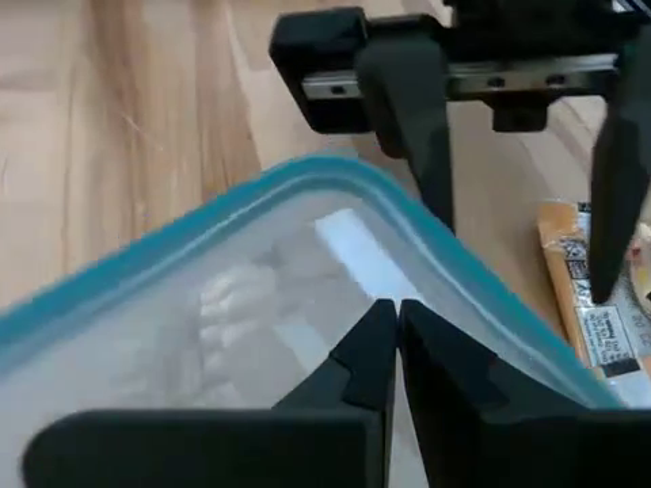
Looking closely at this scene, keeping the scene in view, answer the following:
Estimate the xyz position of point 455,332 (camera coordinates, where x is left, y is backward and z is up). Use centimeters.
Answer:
(-2.5, -8.4, -1.7)

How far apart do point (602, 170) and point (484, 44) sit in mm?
57

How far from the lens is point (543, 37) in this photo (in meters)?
0.135

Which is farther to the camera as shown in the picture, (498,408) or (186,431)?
(498,408)

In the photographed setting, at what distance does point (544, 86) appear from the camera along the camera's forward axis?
0.472 ft

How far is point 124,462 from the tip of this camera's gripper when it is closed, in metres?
0.080

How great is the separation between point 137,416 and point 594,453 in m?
0.037

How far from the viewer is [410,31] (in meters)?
0.142

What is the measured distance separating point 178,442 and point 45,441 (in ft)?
0.035

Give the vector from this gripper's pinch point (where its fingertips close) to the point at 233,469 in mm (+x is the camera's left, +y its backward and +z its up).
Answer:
(27, 72, 1)

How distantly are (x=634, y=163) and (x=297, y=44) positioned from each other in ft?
0.376

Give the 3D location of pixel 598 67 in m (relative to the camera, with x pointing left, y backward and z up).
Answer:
(-0.087, -0.133, 0.057)

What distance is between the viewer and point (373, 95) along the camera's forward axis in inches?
5.41

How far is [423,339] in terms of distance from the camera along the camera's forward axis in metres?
0.081

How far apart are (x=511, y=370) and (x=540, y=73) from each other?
11.5 cm

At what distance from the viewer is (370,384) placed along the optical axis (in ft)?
0.210

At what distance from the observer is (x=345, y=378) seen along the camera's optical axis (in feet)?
0.215

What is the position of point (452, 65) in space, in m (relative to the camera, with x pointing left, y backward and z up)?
(-0.044, -0.149, 0.062)

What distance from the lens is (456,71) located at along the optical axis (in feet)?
0.487

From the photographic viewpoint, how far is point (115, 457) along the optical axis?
3.6cm

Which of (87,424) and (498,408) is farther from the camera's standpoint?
(498,408)
